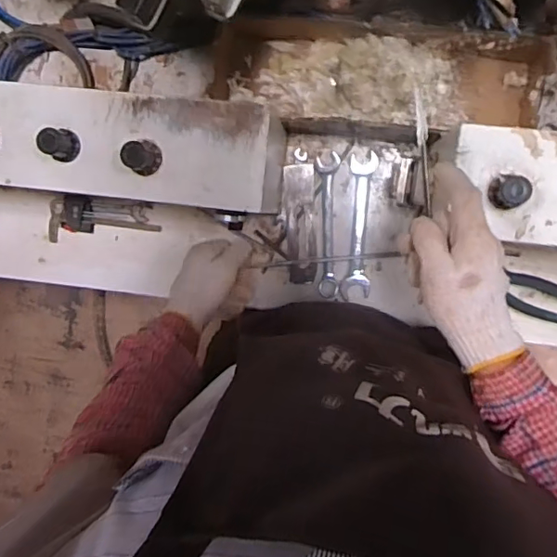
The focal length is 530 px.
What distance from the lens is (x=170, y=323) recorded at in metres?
0.571

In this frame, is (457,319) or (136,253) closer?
(457,319)

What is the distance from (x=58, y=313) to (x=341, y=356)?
1.164 m

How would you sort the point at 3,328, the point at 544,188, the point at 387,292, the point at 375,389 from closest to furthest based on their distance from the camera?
the point at 375,389 < the point at 544,188 < the point at 387,292 < the point at 3,328

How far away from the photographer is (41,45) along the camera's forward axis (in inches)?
29.86

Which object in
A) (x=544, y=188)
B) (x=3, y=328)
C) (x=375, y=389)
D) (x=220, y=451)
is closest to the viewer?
(x=220, y=451)

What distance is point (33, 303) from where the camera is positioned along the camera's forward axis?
54.24 inches

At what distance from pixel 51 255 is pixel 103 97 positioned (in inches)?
12.74

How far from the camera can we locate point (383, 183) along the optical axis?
2.480ft

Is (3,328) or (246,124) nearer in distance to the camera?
(246,124)

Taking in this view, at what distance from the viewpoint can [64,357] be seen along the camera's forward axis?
1.424m

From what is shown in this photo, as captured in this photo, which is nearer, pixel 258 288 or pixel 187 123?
pixel 187 123

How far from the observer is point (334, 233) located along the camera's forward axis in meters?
0.783

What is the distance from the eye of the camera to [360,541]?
24.0 centimetres

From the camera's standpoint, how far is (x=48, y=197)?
0.795 meters

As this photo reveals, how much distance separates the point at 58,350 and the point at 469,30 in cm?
123.1

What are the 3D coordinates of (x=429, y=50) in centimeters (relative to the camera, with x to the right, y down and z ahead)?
(19.5, -29.5, 68.6)

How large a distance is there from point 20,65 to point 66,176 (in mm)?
284

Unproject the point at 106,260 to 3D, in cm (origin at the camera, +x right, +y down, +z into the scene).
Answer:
(-26.8, -2.8, 82.6)

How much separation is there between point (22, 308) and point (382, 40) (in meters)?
1.141

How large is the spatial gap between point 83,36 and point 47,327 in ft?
2.833

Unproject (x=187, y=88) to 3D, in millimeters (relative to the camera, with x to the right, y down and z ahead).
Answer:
(-134, -282, 787)

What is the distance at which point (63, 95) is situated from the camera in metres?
0.600
